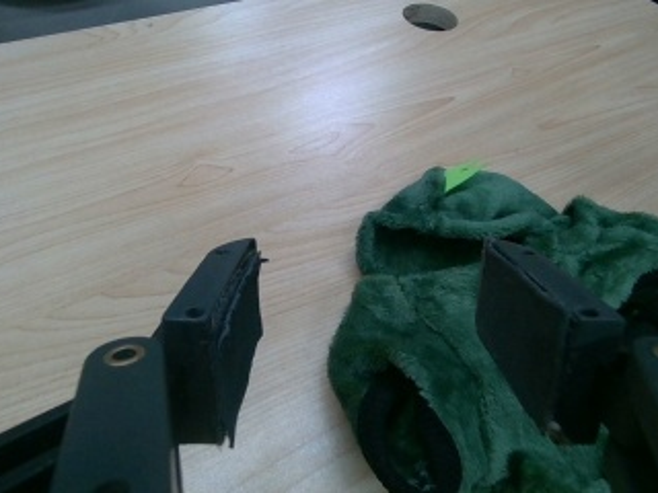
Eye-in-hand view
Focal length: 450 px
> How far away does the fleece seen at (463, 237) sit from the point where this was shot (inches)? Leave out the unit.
8.3
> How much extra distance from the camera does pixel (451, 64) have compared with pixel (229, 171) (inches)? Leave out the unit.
3.6
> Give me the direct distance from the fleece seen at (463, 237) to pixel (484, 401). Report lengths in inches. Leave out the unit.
3.2
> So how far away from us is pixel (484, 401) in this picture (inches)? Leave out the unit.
6.2
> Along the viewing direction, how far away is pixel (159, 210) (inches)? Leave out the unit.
9.3
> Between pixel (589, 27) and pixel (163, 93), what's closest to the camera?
pixel (163, 93)
